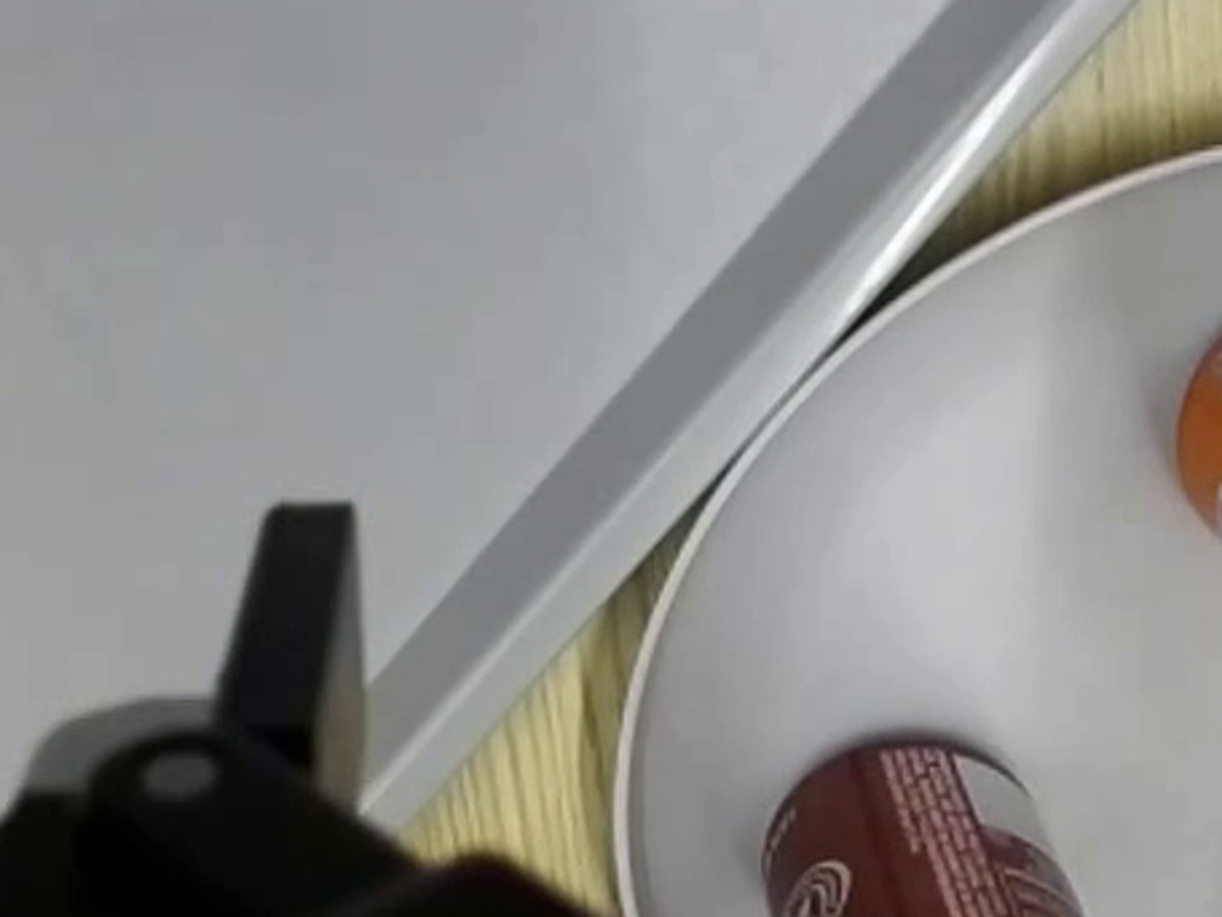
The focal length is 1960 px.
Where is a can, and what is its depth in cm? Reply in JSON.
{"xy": [912, 872], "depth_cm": 34.9}
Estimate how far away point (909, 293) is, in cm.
34.3
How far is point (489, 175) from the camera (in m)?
0.347
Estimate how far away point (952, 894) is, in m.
0.342
